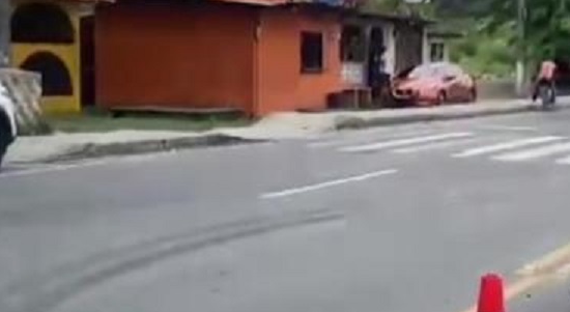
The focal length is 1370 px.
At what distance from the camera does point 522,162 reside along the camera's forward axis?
19985 mm

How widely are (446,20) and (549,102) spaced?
27661mm

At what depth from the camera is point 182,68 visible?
3693 centimetres

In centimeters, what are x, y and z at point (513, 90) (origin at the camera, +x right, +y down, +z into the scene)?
(908, -259, 5429)

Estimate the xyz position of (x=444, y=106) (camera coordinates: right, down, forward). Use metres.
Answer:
(4.88, -1.53, 42.00)

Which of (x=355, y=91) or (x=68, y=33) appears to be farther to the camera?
(x=355, y=91)

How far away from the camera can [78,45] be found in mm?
35578

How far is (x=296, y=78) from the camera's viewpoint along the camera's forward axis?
128ft

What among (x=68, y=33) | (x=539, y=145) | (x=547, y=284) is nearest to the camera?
(x=547, y=284)

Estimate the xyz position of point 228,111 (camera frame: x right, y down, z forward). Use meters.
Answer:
(-1.47, -1.16, 35.75)

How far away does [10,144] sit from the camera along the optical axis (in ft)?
60.3

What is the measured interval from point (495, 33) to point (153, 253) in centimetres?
5493

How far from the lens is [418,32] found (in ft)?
168

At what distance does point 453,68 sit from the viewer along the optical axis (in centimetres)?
4593

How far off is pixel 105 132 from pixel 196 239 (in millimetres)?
13663

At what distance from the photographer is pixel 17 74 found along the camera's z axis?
23087 mm

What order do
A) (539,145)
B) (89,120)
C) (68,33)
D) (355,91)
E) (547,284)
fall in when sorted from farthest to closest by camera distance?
1. (355,91)
2. (68,33)
3. (89,120)
4. (539,145)
5. (547,284)

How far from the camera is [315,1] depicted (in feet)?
136

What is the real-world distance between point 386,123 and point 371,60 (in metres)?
13.5

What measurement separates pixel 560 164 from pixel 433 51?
35.9 m

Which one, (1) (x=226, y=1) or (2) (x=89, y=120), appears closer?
(2) (x=89, y=120)

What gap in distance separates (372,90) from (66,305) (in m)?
35.4
